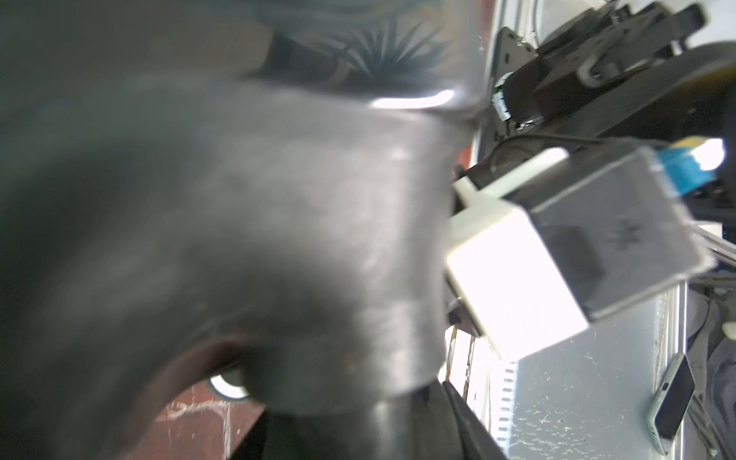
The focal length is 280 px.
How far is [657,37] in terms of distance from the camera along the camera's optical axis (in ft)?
0.527

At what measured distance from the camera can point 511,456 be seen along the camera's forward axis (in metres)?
0.063

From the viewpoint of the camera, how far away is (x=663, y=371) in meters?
0.518

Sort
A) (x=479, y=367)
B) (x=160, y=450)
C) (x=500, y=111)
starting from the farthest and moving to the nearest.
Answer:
(x=500, y=111)
(x=479, y=367)
(x=160, y=450)

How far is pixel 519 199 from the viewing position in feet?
0.209

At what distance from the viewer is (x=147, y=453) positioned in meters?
0.208

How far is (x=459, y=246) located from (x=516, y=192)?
0.064 ft

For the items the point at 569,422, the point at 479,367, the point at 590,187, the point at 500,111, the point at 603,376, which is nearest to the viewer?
the point at 590,187

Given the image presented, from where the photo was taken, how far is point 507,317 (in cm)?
6.6

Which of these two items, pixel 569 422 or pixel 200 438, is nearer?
pixel 200 438

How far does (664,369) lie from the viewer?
1.706ft

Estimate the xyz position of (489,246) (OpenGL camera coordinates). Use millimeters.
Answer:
(28, -4, -64)

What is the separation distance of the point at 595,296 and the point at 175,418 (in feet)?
0.941

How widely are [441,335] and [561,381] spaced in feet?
1.527

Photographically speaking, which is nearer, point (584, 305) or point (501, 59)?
point (584, 305)

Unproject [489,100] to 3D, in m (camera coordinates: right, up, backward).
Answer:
(0.163, 0.162, -0.379)

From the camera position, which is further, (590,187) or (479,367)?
(479,367)

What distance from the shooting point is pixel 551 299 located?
0.204 ft

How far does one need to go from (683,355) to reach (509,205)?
782 mm

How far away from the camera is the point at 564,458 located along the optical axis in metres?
0.393

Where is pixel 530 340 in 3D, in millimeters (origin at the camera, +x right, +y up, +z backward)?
(38, -24, -65)

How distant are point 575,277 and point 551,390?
0.445m

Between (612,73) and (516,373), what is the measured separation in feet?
1.100
